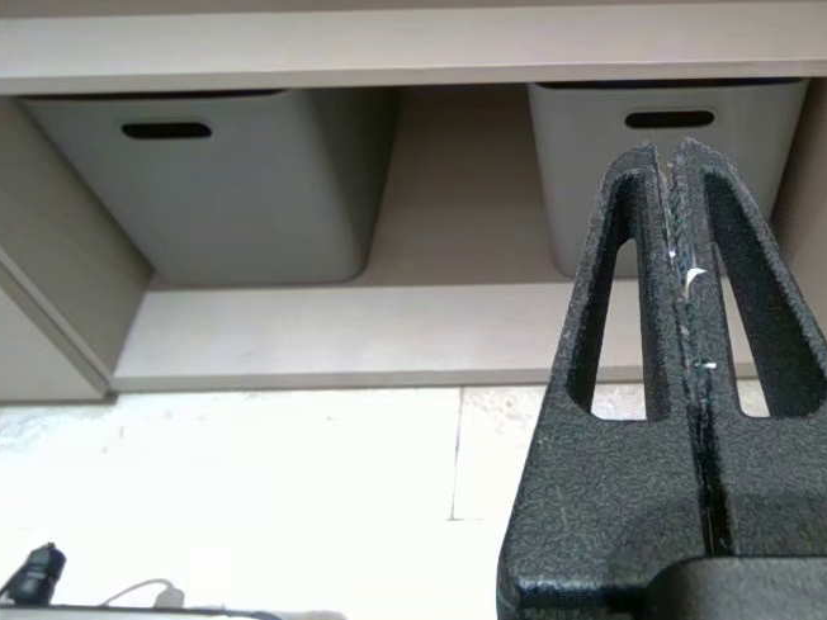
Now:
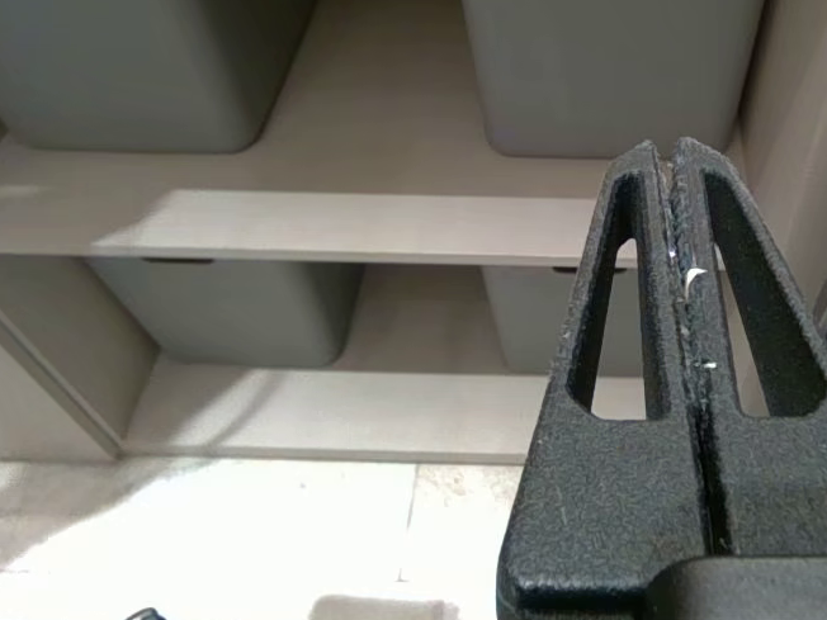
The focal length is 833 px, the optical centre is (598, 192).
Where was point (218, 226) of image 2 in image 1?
[215, 50]
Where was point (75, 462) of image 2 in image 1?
[57, 402]
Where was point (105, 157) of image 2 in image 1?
out of view
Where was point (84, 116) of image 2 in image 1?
out of view
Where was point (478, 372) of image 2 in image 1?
[526, 281]
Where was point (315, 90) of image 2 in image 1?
out of view
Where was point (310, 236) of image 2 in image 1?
[332, 57]
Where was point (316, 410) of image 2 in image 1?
[339, 331]
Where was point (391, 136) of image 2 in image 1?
out of view
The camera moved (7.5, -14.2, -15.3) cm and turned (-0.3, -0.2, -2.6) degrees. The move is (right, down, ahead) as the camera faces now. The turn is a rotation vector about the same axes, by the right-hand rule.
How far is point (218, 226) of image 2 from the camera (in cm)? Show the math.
In image 1: (215, 50)
Lens distortion: small
Without the rotation = (215, 50) rotated by (0.3, 0.2, 2.6) degrees = (225, 29)
Shift in y = 29 - 226 = -197 px
Pixels from centre = 29 - 192 = -163 px
Depth = (focal length * move down - pixels from centre * move ahead) / shift = (833 * (-14.2) - (-163) * (-15.3)) / (-197) = (-11828.6 - 2493.9) / (-197) = -14322.5 / (-197) = 72.7 cm
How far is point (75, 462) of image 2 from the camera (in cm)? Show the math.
In image 1: (57, 402)
Lens distortion: small
Without the rotation = (57, 402) rotated by (0.3, 0.2, 2.6) degrees = (53, 372)
Shift in y = 372 - 462 = -90 px
Pixels from centre = 372 - 192 = 180 px
Depth = (focal length * move down - pixels from centre * move ahead) / shift = (833 * (-14.2) - 180 * (-15.3)) / (-90) = (-11828.6 - (-2754)) / (-90) = -9074.6 / (-90) = 100.8 cm
